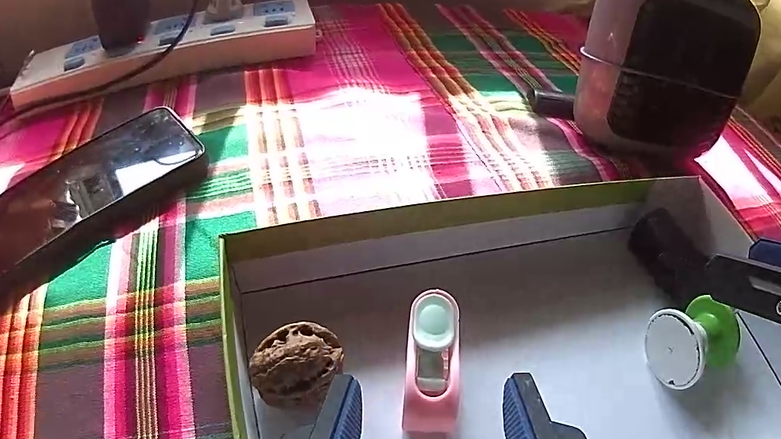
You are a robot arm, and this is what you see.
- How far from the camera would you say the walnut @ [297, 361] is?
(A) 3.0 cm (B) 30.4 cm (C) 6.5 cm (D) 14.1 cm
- (D) 14.1 cm
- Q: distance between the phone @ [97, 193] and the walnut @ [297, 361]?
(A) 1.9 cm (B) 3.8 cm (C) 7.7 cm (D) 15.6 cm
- (D) 15.6 cm
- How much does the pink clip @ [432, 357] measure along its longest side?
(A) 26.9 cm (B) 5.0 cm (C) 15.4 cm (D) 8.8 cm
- (B) 5.0 cm
